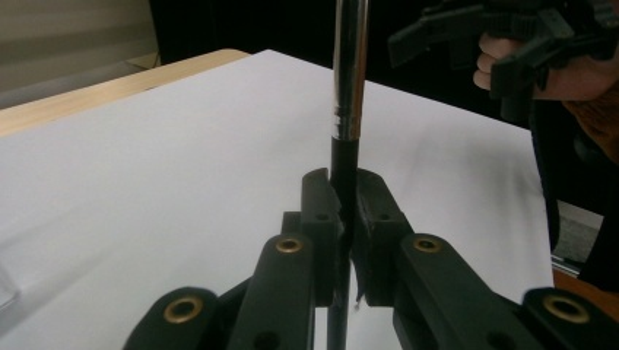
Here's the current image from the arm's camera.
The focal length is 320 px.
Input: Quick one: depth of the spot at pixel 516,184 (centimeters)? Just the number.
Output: 36
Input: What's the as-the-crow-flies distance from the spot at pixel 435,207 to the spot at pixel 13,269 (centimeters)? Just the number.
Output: 33
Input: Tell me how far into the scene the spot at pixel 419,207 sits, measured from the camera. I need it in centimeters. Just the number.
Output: 31
